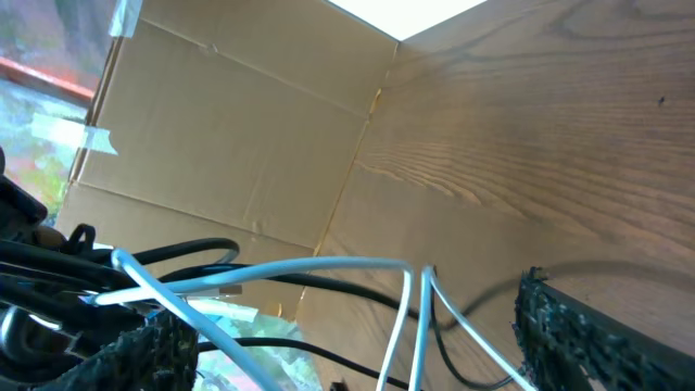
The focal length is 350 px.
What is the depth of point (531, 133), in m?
0.431
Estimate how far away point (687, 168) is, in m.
0.277
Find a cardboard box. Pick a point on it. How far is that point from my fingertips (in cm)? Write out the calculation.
Where the fingertips would meet: at (343, 322), depth ≈ 9.5 cm
Cardboard box: at (242, 77), depth ≈ 82.8 cm
Forward = object depth - fingertip depth = 82.8 - 9.5 = 73.3 cm
Right of the fingertips ≈ -23.8 cm
Down from the fingertips ≈ -30.7 cm
Total distance = sqrt(forward^2 + right^2 + down^2) = sqrt(73.3^2 + (-23.8)^2 + (-30.7)^2) = 83.0 cm
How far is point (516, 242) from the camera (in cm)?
39.9
